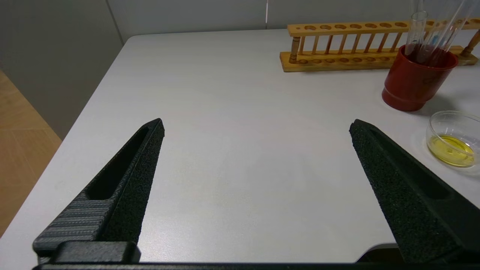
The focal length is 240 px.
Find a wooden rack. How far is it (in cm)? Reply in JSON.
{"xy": [342, 59], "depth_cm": 43.5}
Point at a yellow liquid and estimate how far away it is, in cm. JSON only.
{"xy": [450, 156], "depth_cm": 28.6}
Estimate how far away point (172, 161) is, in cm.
30.2
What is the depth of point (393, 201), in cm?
8.0
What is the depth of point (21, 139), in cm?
116.7
